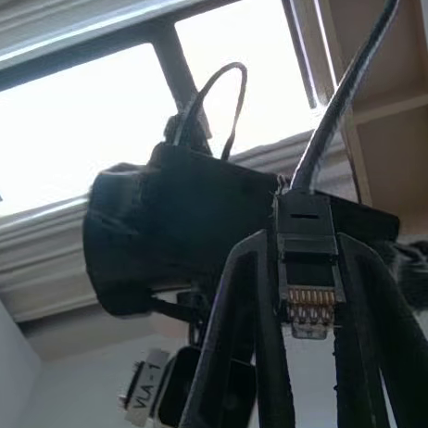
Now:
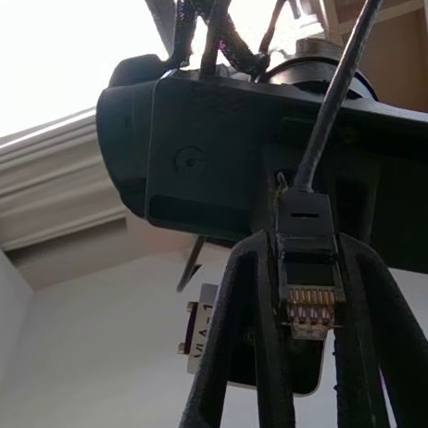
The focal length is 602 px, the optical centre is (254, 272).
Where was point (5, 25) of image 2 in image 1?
[36, 107]
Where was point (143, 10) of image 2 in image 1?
[165, 100]
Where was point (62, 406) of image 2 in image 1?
out of view
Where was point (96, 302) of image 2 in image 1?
[105, 376]
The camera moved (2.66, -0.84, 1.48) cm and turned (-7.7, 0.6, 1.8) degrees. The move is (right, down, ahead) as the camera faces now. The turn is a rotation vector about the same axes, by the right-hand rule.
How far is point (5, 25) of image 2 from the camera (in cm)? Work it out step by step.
Match in image 1: (36, 107)
Lens distortion: small
Corrected for the turn = (36, 107) rotated by (7.7, -0.6, -1.8) degrees = (12, 23)
Shift in x = 12 − 5 = 7 px, too small to triangulate
Depth ≈ 247.3 cm
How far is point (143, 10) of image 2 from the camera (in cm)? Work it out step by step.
Match in image 1: (165, 100)
Lens distortion: small
Corrected for the turn = (165, 100) rotated by (7.7, -0.6, -1.8) degrees = (147, 11)
Shift in x = 147 − 143 = 4 px, too small to triangulate
Depth ≈ 246.5 cm
